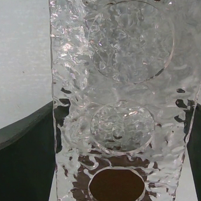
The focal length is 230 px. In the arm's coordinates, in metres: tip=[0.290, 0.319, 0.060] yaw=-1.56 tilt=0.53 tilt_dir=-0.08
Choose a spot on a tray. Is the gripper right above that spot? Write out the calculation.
Tray: pixel (131, 46)
Where the gripper would land: (122, 102)
Offset right in the image ≈ 0.003 m
Offset up in the image ≈ 0.045 m
Image right, in the arm's axes = (cos(yaw), sin(yaw)) = (cos(-1.56), sin(-1.56)) = (0.011, -1.000)
Image up, in the arm's axes = (-sin(yaw), cos(yaw)) = (1.000, 0.011)
Move = offset right * image right + offset up * image up = 0.003 * (0.011, -1.000) + 0.045 * (1.000, 0.011) = (0.045, -0.003) m
Goal = tip + move = (0.290, 0.319) + (0.045, -0.003) = (0.335, 0.316) m
Length of the move = sqrt(0.045^2 + (-0.003)^2) = 0.045 m
Lined up (within 0.02 m)? 0.045 >= 0.02, so no
